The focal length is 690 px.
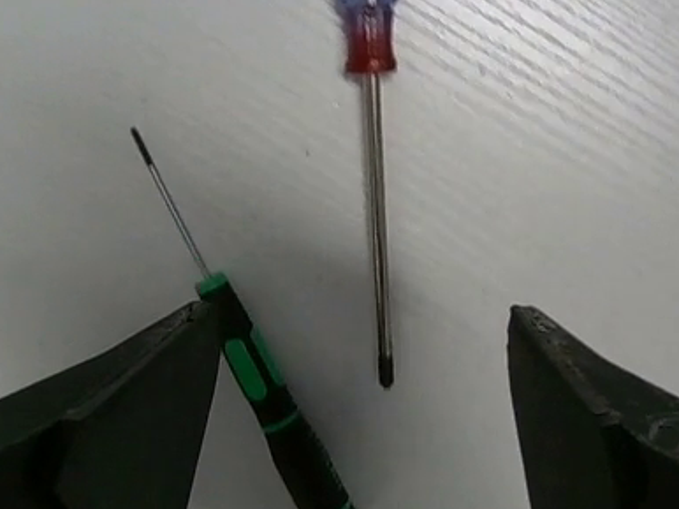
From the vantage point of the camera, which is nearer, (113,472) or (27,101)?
(113,472)

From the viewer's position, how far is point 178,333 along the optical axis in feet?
0.410

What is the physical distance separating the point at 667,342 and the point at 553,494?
0.135 metres

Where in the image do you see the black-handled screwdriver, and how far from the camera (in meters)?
(275, 427), 0.218 meters

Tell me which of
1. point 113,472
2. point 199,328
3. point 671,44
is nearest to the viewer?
point 113,472

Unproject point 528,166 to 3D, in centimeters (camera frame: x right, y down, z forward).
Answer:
(5.8, -2.7, 20.9)

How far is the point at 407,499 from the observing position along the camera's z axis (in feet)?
0.769

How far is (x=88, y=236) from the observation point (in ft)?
0.711

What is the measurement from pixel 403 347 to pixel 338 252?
3.8 cm

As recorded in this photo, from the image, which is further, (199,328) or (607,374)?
(199,328)

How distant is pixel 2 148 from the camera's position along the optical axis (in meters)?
0.212

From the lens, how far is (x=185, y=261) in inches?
8.57

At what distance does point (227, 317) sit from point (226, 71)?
0.074m

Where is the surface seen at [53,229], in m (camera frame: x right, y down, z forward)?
(-0.087, -0.008, 0.217)

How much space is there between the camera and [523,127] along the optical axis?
0.206 m

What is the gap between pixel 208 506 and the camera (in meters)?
0.236

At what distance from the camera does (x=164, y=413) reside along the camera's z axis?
0.118 m
